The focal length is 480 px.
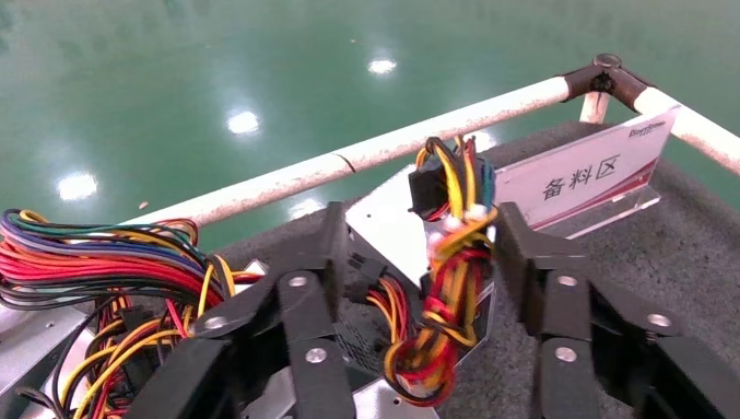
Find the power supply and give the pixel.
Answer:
[394, 240]

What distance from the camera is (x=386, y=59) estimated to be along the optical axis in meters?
2.173

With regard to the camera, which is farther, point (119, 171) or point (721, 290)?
point (119, 171)

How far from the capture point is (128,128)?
194.4 centimetres

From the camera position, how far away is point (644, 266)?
41.1 cm

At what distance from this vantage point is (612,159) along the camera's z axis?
0.407 metres

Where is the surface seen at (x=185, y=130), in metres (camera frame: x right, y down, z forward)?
(-0.722, -0.308, 1.896)

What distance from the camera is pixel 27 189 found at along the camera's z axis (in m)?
1.762

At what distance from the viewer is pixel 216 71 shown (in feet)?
7.247

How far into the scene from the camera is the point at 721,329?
361 mm

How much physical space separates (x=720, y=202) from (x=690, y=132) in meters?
0.081

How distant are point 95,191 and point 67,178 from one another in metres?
0.165

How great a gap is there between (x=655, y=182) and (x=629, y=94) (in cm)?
9.5

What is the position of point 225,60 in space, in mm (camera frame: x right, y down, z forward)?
(-676, -699, 2268)

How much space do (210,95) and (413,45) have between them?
3.110ft

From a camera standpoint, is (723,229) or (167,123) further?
(167,123)

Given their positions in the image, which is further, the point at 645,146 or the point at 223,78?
the point at 223,78

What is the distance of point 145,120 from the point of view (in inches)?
77.44
